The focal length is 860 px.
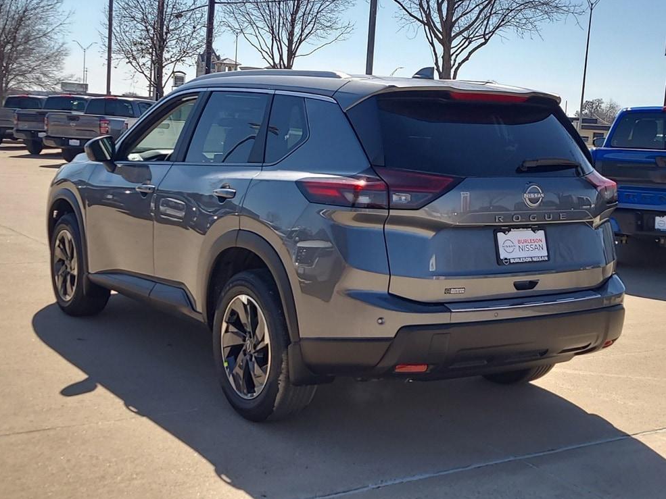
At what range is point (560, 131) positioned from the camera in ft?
15.1

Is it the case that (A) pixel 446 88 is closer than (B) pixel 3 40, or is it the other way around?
(A) pixel 446 88

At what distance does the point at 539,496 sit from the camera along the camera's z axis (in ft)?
12.5

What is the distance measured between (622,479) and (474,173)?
1608 millimetres

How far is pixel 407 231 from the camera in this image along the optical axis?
3895 millimetres

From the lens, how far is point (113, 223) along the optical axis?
581 centimetres

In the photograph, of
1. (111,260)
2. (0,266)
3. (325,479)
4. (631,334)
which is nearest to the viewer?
(325,479)

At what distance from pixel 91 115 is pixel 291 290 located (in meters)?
20.5

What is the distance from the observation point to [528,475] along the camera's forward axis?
13.2 feet

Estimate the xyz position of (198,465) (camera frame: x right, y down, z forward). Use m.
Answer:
(-0.62, 0.99, 3.95)

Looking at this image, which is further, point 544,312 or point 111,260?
point 111,260

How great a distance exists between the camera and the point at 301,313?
4.07 m

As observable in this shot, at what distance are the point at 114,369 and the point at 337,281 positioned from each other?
2027mm

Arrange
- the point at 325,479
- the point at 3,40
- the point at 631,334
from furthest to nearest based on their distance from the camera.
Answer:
the point at 3,40
the point at 631,334
the point at 325,479

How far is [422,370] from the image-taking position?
3962 mm

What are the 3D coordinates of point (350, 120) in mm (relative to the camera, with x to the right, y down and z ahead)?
(84, -620, 4131)

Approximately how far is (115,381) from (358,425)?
149 centimetres

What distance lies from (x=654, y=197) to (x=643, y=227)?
350mm

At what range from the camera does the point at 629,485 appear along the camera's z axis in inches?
158

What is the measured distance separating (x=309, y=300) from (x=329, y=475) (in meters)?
0.80

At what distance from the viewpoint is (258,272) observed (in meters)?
4.44

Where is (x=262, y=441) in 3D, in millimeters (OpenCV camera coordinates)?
(-348, 951, 4267)
